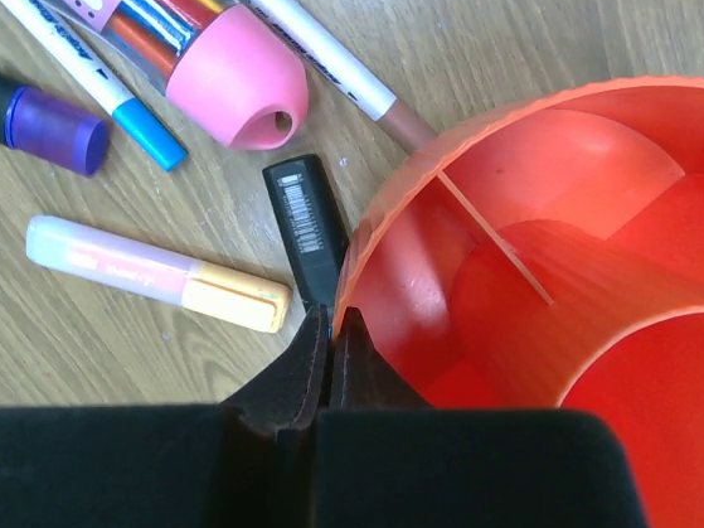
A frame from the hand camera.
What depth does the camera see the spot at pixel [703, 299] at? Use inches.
4.2 inches
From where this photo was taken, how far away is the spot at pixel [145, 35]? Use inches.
6.2 inches
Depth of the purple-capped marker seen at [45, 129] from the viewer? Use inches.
7.6 inches
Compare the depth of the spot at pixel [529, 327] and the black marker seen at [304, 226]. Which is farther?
the black marker seen at [304, 226]
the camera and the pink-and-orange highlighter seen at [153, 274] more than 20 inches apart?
nope
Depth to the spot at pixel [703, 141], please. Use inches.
5.4 inches
